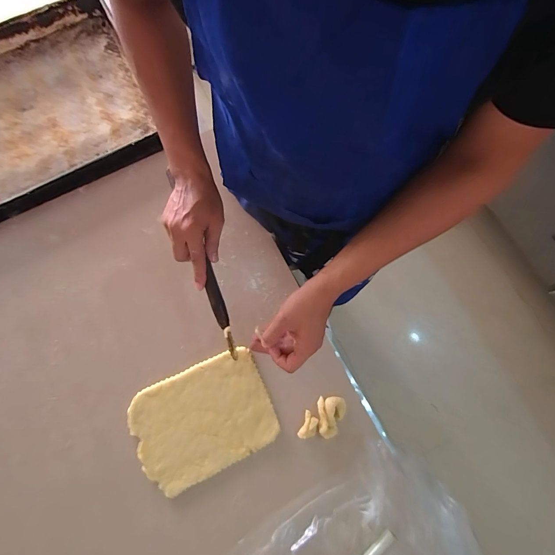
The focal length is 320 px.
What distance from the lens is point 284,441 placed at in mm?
551

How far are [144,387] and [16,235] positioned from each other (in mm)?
383

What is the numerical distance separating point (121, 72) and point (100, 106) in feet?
0.30

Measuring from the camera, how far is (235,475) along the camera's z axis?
1.767ft

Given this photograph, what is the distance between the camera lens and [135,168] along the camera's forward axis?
64.7 centimetres

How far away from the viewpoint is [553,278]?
1199 mm

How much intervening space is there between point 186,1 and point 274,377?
514 mm

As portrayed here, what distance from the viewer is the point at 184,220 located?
46.6 centimetres

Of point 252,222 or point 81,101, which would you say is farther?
point 81,101

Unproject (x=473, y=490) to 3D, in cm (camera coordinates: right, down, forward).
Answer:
(67.6, 73.3, 112.2)

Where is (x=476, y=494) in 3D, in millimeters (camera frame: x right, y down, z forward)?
(681, 743, 1115)

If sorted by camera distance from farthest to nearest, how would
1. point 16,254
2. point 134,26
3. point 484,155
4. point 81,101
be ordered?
point 81,101, point 16,254, point 134,26, point 484,155

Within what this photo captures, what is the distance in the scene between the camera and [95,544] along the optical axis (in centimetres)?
49.5

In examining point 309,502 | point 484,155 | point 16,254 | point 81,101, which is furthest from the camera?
point 81,101

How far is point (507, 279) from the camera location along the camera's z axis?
1.35 meters

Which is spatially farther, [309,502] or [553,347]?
[553,347]

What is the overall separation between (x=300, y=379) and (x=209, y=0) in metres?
0.52

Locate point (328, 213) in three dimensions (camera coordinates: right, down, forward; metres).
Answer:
(0.069, -0.086, 0.432)

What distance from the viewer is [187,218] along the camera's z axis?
0.47 metres

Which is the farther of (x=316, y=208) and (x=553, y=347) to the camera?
(x=553, y=347)

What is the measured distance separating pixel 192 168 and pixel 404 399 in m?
1.29

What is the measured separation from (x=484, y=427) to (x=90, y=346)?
4.506 ft

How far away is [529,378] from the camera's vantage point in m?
1.35
